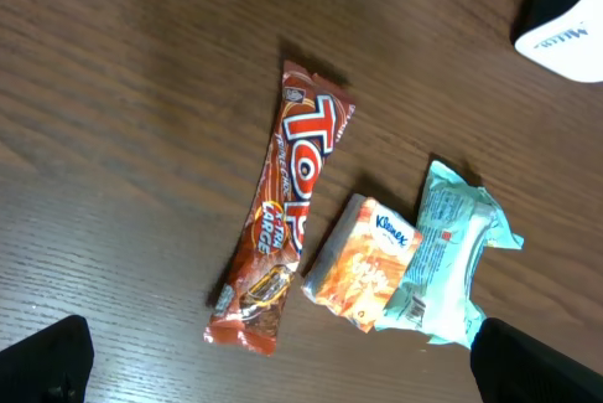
Query: Sideways, where's the red snack packet @ (316, 110) compared to the fingertips? Reply in plain English.
Result: Approximately 2.1 centimeters to the right.
Query: wrist view, how much up or down to line the jaws with the red snack packet @ (316, 110)? Reply in plain English.
Result: 1.7 centimeters up in the tool frame.
Query: In gripper-forward terms, how far away is the red snack packet @ (316, 110) from the tips? Reply in plain English.
Result: Roughly 15.4 centimeters ahead of the tips.
